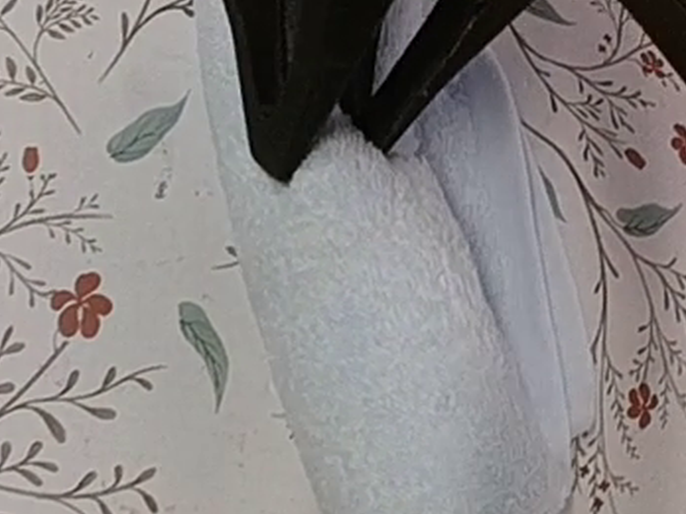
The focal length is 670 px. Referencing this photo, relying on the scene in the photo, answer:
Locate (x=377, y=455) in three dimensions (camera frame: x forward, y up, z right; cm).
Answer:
(14.1, -4.3, 0.8)

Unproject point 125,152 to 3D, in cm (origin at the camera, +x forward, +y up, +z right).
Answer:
(19.7, 3.2, -6.7)

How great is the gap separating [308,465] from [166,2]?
15.5 cm

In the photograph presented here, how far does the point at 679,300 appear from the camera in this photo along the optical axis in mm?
225

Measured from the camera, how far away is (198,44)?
20.4 cm

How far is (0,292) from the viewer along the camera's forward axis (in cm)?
18.0

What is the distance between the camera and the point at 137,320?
0.612ft

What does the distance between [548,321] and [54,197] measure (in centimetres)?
15.5

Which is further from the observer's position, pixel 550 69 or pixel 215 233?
pixel 550 69

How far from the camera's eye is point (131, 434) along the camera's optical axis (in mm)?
179

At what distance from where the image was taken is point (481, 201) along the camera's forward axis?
195 millimetres

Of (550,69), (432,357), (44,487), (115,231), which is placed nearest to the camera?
(432,357)

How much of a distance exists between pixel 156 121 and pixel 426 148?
0.083 m

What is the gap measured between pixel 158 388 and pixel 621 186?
0.173 m

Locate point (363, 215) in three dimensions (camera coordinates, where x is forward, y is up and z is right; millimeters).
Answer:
(152, 9, 5)

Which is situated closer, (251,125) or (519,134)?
(251,125)

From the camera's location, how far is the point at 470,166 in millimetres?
196

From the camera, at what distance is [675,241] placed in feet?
0.755

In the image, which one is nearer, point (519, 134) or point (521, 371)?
point (521, 371)

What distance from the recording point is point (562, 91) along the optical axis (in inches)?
9.22

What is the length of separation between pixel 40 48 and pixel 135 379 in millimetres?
112

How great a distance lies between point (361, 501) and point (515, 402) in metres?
0.041

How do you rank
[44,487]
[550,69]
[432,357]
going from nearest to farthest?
[432,357] → [44,487] → [550,69]
